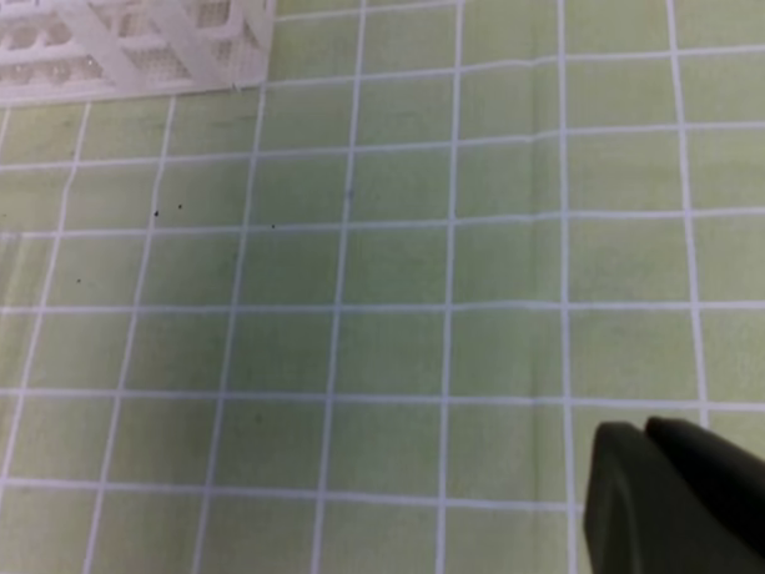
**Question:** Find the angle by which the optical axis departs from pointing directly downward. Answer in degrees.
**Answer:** 25°.

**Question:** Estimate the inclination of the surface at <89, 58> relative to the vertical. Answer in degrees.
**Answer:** 9°.

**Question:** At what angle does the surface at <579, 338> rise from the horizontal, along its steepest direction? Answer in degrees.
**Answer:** 0°.

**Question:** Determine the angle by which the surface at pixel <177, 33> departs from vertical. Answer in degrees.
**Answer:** 2°.

